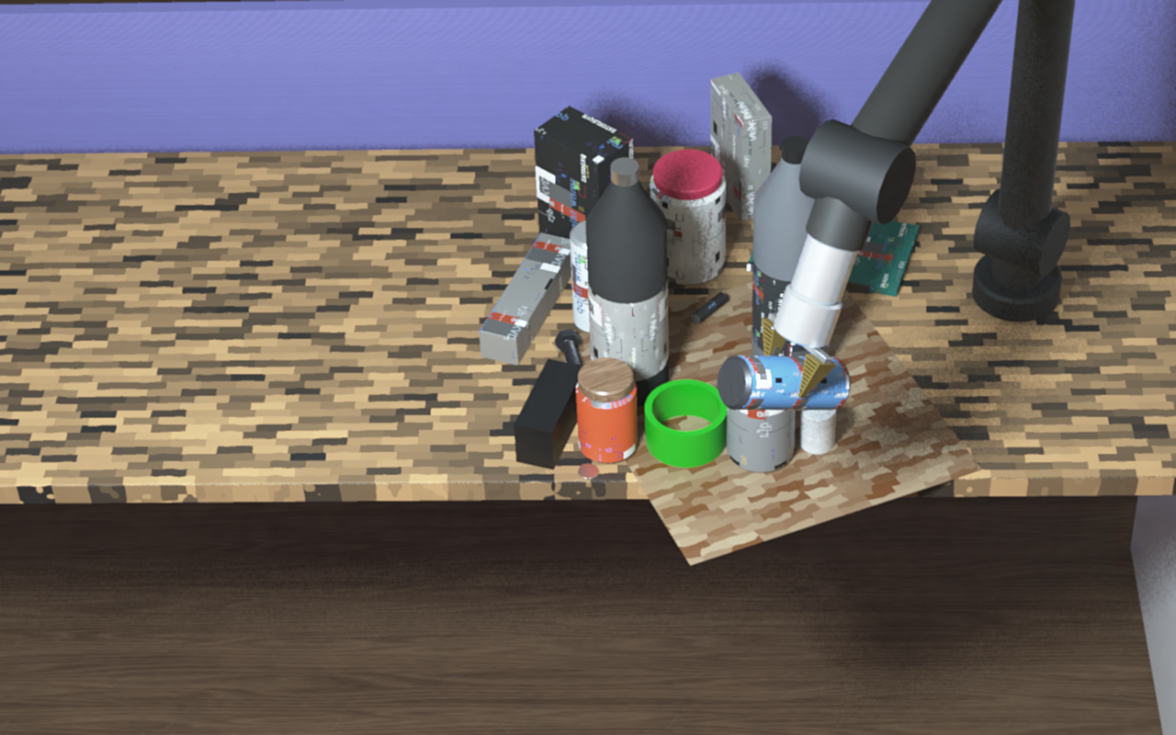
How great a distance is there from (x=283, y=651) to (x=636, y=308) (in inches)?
42.03

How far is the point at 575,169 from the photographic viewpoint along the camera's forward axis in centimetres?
324.6

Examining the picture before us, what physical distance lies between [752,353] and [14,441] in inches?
33.05

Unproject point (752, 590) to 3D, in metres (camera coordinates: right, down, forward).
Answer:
(0.233, 0.315, 3.940)

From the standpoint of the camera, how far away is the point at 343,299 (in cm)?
329.5

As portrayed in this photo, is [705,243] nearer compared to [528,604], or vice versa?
[705,243]

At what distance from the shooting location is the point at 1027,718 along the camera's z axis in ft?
12.31

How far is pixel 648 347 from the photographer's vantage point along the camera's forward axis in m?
3.09

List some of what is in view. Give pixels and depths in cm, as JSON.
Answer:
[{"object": "cylinder", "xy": [817, 430], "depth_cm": 305.2}, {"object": "bolt", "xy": [569, 345], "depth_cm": 319.2}]

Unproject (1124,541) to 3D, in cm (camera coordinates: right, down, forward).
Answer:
(76.7, 24.9, 398.9)

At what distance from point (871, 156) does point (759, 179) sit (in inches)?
28.54

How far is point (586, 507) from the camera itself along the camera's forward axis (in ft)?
13.36

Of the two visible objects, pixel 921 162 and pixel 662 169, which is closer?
pixel 662 169

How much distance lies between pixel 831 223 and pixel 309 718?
142.6 centimetres

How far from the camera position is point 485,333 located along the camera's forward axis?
3.18 m

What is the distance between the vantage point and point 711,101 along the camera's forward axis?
336.4 cm

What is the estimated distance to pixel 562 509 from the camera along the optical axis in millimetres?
4069

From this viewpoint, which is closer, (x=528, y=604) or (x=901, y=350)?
(x=901, y=350)
